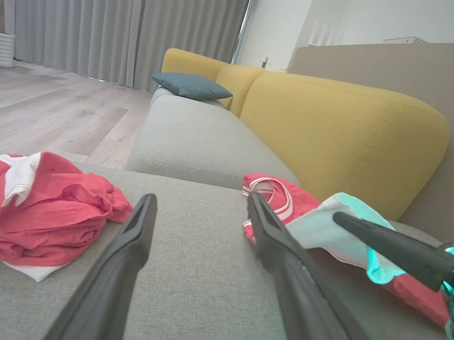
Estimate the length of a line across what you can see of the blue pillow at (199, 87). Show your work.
True size ≈ 64.7 cm
Endpoints: (151, 76), (231, 95)
Size in pixels = √((231 − 151)² + (95 − 76)²) = 82 px
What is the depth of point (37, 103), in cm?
176.3
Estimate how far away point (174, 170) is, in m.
0.633
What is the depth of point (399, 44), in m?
0.888
